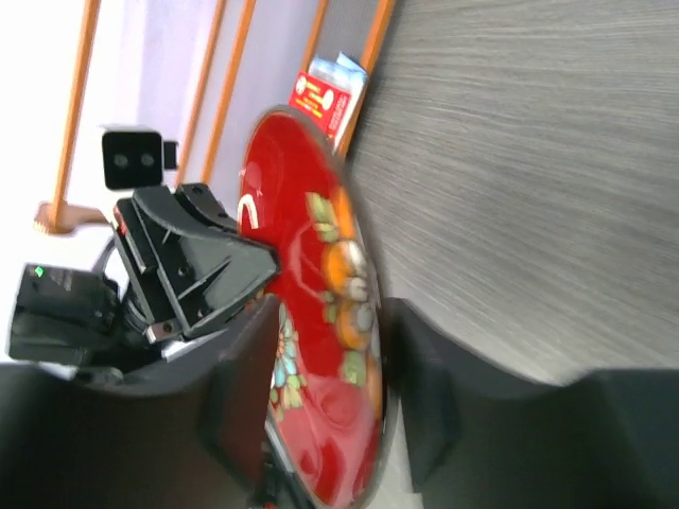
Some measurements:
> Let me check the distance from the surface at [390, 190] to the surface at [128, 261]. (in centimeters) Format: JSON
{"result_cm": 26.8}
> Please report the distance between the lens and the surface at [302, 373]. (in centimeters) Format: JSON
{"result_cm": 17.8}
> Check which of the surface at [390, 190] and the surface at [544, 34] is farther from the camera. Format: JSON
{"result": "surface at [390, 190]"}
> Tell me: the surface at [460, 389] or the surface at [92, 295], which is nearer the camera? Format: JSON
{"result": "surface at [460, 389]"}
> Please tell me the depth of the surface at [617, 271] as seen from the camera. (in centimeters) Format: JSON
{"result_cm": 24.9}
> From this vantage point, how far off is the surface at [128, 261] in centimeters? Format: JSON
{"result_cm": 25.8}
